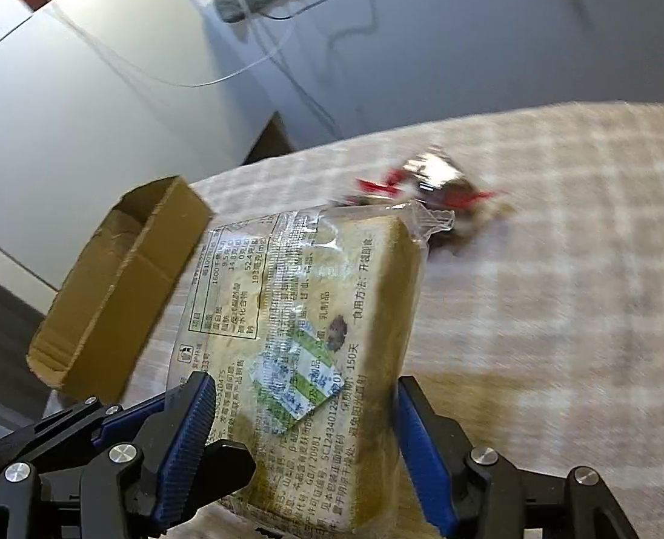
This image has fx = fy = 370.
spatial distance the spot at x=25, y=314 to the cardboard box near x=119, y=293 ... 36.8 cm.
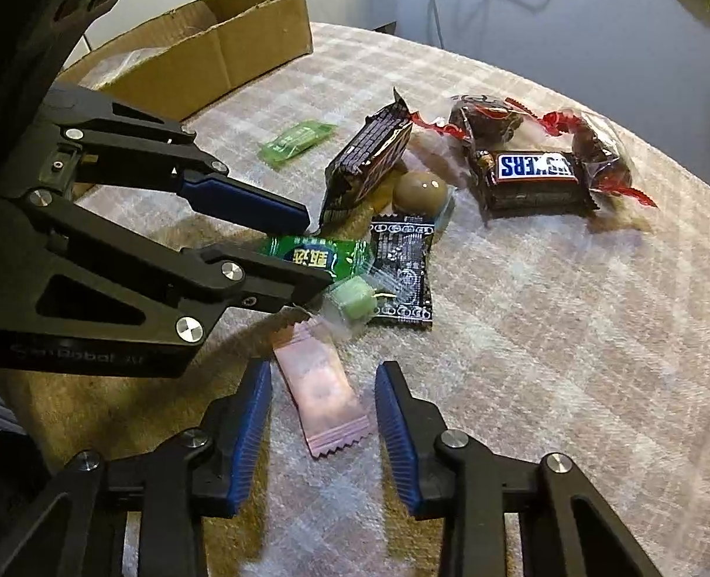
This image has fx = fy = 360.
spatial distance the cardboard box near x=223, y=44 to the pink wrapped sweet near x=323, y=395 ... 25.6 cm.
